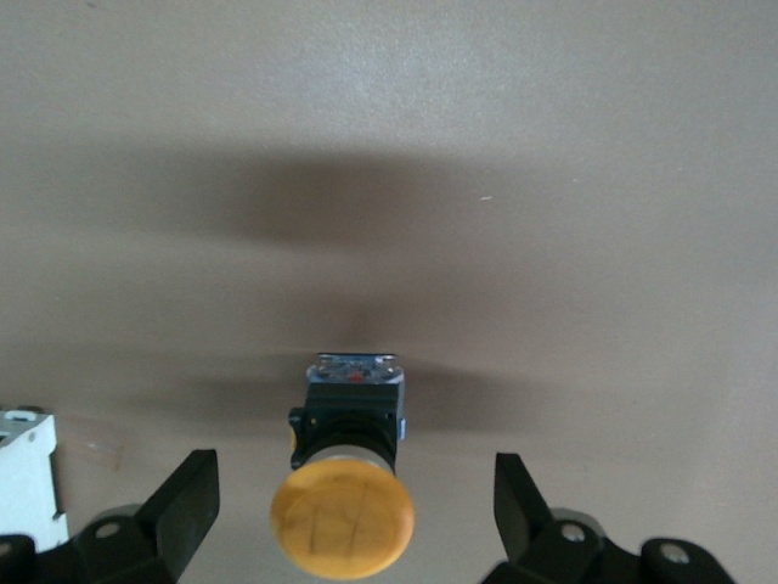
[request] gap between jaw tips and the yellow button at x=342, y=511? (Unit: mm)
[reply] ~44 mm
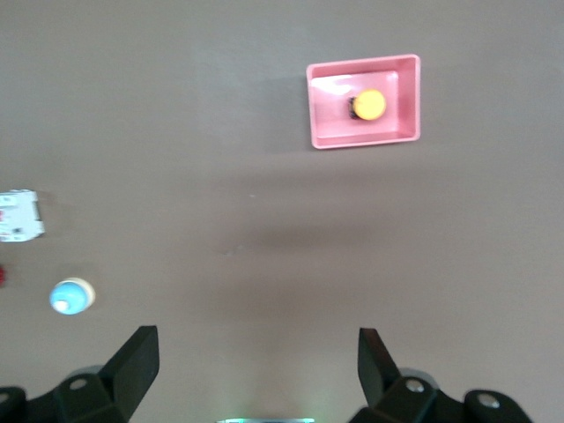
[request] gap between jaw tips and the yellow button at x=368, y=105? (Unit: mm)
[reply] ~363 mm
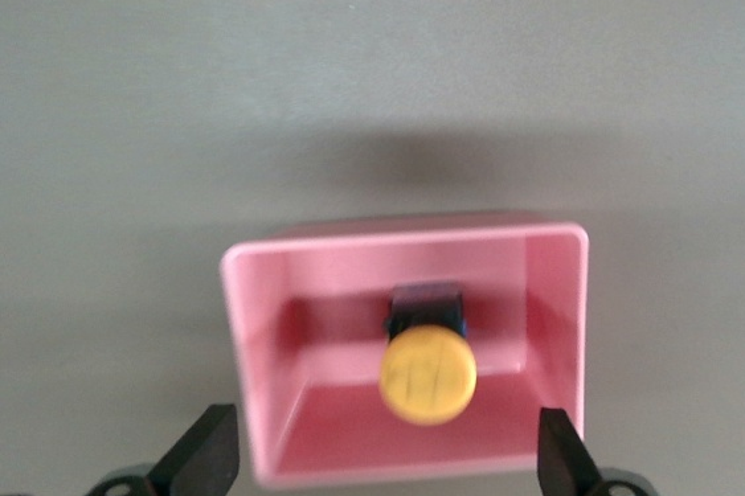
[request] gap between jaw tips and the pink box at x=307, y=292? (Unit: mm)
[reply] ~126 mm
